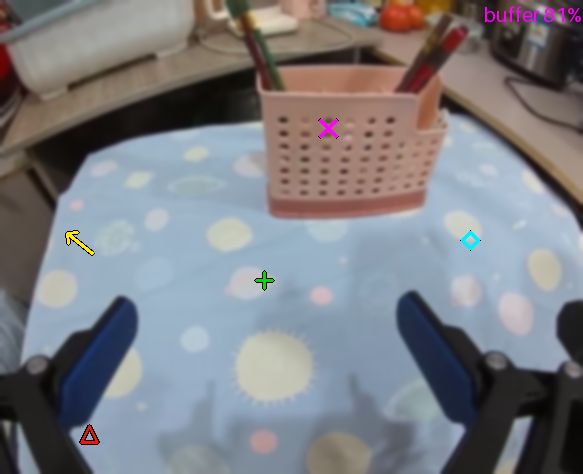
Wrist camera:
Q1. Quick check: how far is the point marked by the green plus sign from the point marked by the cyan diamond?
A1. I'd say 8.9 inches.

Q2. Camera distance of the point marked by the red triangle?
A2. 7.4 inches or so.

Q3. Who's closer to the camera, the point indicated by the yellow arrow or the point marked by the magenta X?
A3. The point marked by the magenta X is closer.

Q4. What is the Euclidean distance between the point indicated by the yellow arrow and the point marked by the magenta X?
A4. 12.6 inches or so.

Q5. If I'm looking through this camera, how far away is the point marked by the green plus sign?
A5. Roughly 11.5 inches from the viewpoint.

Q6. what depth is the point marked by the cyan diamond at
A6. About 12.3 inches.

